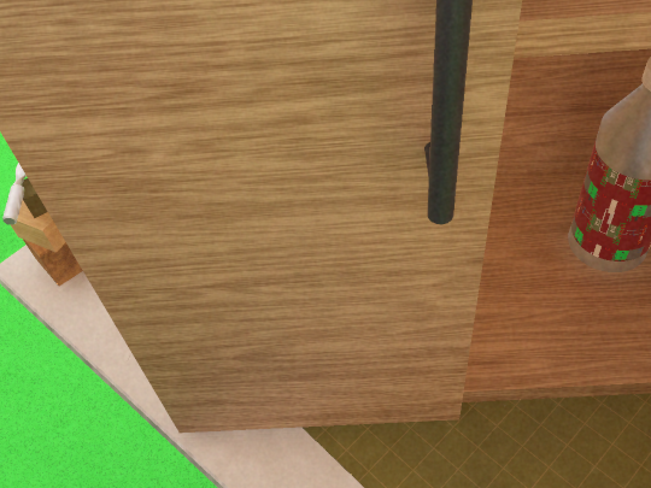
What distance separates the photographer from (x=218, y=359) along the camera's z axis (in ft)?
1.431

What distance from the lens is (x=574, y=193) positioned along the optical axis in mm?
619

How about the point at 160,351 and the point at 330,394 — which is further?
the point at 330,394

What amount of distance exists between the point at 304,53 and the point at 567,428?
367 millimetres

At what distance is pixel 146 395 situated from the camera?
1.797ft

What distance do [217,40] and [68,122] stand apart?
7.7 centimetres

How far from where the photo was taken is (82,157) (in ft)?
0.984

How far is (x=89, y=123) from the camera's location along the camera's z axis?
0.936 feet

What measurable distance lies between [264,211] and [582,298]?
32.8 centimetres

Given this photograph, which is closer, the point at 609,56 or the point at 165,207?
the point at 165,207

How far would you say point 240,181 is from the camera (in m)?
0.312

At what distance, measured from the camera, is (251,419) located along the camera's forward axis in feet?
1.654

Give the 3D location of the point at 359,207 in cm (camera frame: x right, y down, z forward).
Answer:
(1.6, -1.7, 32.6)

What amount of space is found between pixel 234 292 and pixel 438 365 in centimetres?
14.9

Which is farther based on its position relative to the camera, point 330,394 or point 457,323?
point 330,394

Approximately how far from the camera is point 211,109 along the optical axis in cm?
28.0

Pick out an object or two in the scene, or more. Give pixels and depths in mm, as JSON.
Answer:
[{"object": "bottle", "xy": [635, 168], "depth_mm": 473}]

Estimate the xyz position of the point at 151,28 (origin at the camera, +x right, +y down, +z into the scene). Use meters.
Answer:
(-0.063, -0.079, 0.251)
